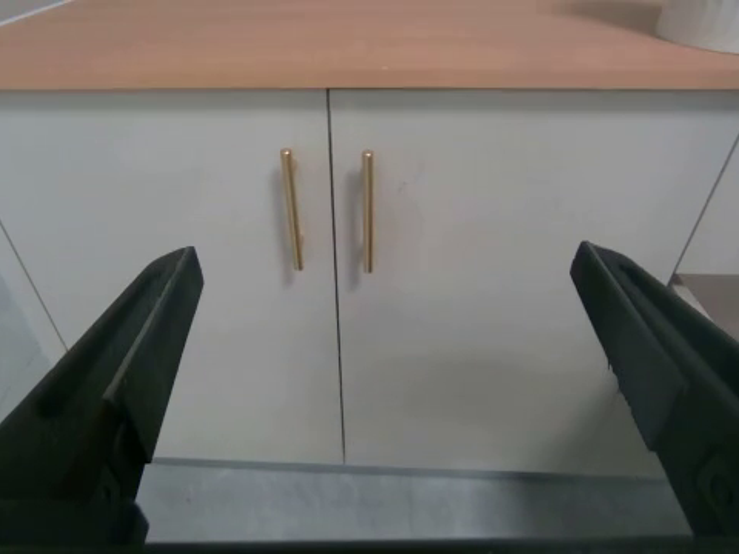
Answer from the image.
Which is the closer of the two, the spot at x=487, y=165 or the spot at x=200, y=350?
[1] the spot at x=487, y=165 [2] the spot at x=200, y=350
[1] the spot at x=487, y=165
From the camera, how far is the cabinet doors at x=324, y=277?
[1] 619 millimeters [2] 324 millimeters
[1] 619 millimeters
Need depth of the spot at x=404, y=157 from the camera.
[1] 997 millimeters [2] 519 millimeters
[2] 519 millimeters
Estimate the distance that separates the spot at x=200, y=350 and the spot at x=453, y=222.
[1] 184 millimeters [2] 394 millimeters
[2] 394 millimeters
Estimate how far from the lens the spot at x=196, y=382 is.
[1] 745 millimeters [2] 1151 millimeters
[1] 745 millimeters
Estimate the distance between the camera and the spot at x=438, y=70.
[1] 128 millimeters [2] 455 millimeters [3] 195 millimeters [4] 298 millimeters
[2] 455 millimeters
Tell me if the spot at x=453, y=222 is nearer to the camera than 300 millimeters.
[1] No [2] Yes
[1] No
